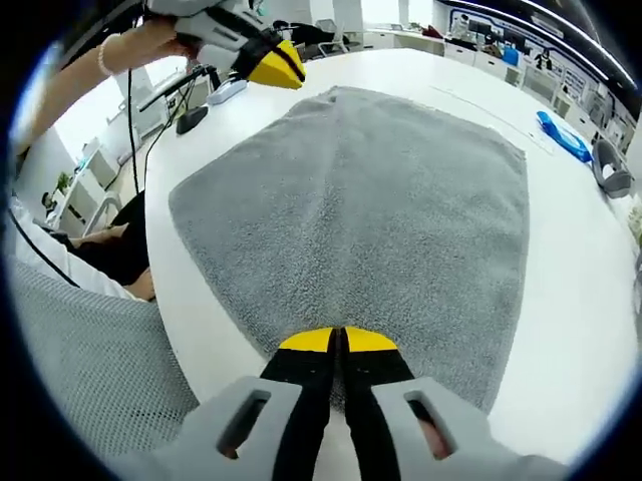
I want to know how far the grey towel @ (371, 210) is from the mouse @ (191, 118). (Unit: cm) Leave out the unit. 43.9
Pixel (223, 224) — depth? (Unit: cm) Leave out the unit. 17.9
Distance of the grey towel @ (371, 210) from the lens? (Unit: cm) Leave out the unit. 16.9
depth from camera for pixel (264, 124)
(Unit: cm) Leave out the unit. 28.2
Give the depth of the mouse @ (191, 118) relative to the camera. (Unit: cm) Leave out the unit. 33.2
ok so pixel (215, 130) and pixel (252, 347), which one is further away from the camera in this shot pixel (215, 130)
